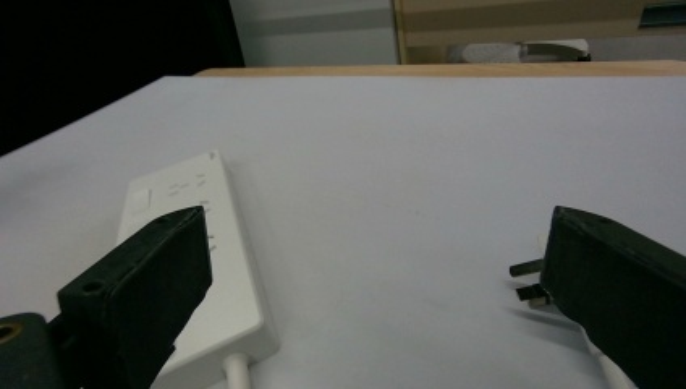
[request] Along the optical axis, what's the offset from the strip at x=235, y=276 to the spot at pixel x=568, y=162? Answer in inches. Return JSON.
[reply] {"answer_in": 2.2}
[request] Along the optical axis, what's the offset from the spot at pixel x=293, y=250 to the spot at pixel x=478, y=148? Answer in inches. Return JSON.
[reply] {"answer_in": 2.0}
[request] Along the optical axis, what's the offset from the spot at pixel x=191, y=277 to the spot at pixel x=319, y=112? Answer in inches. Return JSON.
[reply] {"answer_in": 13.1}
